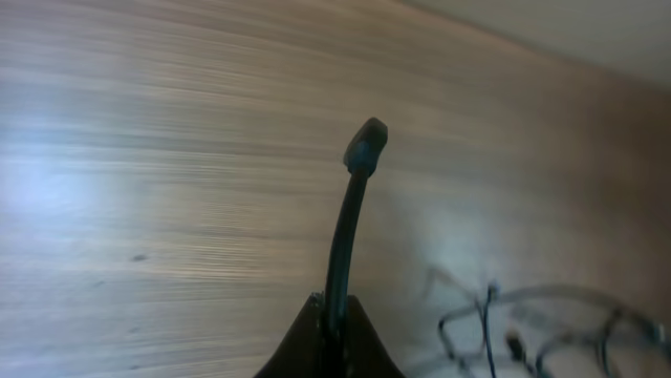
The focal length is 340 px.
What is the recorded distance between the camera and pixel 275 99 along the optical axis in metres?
0.40

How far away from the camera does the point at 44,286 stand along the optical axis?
321mm

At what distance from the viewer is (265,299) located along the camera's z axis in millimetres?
390

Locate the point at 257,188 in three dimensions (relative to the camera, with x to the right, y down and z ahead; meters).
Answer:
(-0.091, -0.002, 0.392)

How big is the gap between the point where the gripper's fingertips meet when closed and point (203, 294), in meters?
0.32

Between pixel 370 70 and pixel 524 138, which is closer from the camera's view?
pixel 370 70

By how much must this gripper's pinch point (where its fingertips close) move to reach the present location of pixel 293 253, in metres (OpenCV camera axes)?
(-0.050, 0.041, 0.308)

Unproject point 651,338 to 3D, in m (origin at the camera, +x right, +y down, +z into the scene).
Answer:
(0.577, 0.271, 0.616)

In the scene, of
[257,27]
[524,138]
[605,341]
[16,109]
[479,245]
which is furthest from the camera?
[605,341]

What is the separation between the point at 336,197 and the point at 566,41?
45.4cm

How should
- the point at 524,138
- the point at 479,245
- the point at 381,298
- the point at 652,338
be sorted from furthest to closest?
the point at 652,338, the point at 524,138, the point at 479,245, the point at 381,298

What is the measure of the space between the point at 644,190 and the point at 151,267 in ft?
2.68

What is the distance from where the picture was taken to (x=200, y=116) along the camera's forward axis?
1.229 feet

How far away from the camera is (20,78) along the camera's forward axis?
1.056ft

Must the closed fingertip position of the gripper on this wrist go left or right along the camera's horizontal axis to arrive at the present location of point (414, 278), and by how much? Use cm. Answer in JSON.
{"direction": "right", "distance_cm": 10.6}

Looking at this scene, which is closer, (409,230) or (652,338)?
(409,230)

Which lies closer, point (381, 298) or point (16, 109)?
point (16, 109)

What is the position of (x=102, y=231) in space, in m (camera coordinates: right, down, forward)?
(-0.236, 0.042, 0.339)

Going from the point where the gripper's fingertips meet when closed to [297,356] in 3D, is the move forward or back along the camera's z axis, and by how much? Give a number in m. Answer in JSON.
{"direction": "back", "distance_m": 0.035}

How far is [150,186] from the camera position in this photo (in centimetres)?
35.5

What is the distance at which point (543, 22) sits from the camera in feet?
1.61

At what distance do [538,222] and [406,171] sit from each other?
0.821 feet

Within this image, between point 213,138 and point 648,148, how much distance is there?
0.77 metres

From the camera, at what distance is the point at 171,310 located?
357 millimetres

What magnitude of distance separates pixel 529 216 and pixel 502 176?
0.08 m

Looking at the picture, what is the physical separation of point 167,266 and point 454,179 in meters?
0.38

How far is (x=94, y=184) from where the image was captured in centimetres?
33.8
